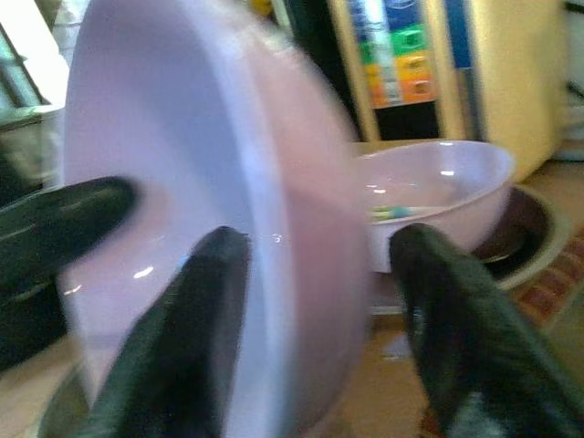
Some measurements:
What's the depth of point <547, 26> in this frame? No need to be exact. 0.29 meters
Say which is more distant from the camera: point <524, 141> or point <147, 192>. point <524, 141>
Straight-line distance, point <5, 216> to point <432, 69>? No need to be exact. 0.29 meters
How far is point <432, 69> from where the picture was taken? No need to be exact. 0.29 meters
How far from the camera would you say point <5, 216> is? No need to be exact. 0.14 meters
